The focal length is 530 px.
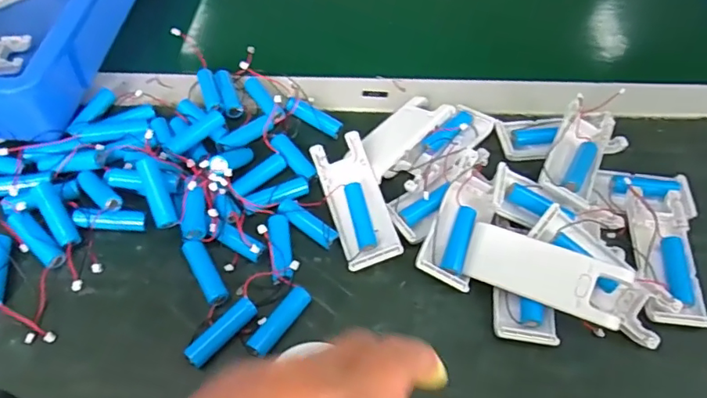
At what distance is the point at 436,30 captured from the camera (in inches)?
37.29

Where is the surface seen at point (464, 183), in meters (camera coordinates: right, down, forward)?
(0.083, -0.011, 0.392)

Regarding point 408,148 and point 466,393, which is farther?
point 408,148

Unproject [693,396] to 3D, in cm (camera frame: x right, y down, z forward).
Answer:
(21.3, 12.4, 32.9)

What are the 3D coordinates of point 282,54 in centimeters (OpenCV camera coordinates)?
(-12.4, -25.3, 92.0)

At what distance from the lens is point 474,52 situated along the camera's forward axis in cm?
95.5

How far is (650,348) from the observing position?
0.342m

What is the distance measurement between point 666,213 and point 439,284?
18.4 centimetres

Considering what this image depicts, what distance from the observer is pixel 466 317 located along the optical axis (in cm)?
35.4

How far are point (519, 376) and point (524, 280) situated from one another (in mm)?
61

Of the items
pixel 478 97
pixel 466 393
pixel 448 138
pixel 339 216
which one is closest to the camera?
pixel 466 393

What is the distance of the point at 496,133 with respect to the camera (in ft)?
1.445

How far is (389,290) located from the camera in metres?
0.366

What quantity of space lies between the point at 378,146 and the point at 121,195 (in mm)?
195

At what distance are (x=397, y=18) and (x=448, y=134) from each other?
583 millimetres

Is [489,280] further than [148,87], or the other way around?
[148,87]

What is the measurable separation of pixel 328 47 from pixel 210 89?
0.545m

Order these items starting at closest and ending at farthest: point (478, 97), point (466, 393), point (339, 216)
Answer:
point (466, 393) < point (339, 216) < point (478, 97)

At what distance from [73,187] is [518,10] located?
79.4 cm

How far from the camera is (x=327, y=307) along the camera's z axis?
1.164 feet

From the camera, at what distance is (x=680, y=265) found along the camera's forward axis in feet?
1.211

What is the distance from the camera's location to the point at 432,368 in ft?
0.756

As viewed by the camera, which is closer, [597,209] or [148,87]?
[597,209]
